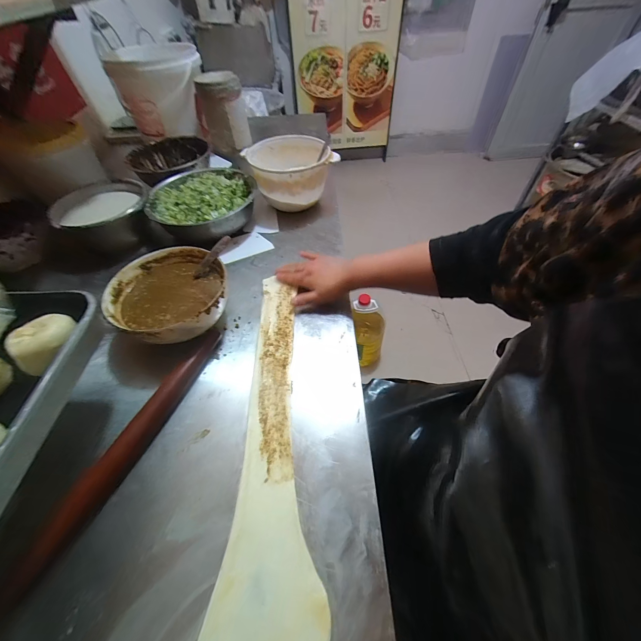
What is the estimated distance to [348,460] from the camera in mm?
350

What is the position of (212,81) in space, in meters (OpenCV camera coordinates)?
(-0.303, -0.667, 0.783)

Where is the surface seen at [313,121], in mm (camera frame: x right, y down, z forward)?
(-30, -831, 1171)

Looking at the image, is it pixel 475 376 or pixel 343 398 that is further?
pixel 475 376

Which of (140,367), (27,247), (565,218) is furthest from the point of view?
(27,247)

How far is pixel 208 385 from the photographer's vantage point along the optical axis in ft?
1.376

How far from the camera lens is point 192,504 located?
0.327 meters

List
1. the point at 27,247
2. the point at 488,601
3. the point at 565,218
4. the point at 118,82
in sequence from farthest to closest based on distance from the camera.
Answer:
the point at 118,82, the point at 27,247, the point at 565,218, the point at 488,601

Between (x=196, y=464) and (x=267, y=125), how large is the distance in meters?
1.294

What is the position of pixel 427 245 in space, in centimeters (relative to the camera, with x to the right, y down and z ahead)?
(15.5, -10.8, 40.4)

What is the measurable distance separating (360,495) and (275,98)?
7.688ft

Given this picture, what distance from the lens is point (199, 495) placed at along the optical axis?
1.091ft

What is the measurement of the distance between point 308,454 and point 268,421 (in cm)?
6.9

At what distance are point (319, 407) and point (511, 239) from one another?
29.7 centimetres

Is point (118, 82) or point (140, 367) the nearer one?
point (140, 367)

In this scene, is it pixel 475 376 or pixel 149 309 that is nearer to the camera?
pixel 149 309

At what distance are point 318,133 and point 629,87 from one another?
1479mm

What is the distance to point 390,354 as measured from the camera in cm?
136.2

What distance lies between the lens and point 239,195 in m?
0.670

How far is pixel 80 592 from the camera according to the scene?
0.284 metres

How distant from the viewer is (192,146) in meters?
0.844

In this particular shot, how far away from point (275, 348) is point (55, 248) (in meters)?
0.557

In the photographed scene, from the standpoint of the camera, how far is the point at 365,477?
0.338m
